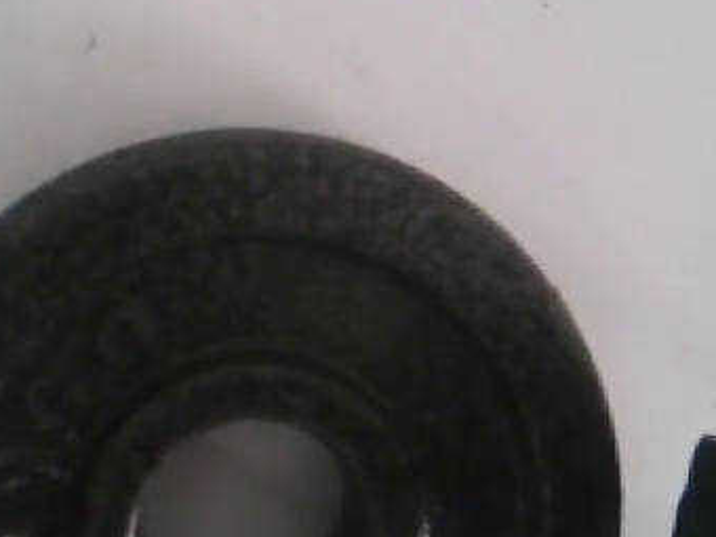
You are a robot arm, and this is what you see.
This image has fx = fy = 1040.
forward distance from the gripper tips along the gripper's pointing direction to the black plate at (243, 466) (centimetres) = 1.5
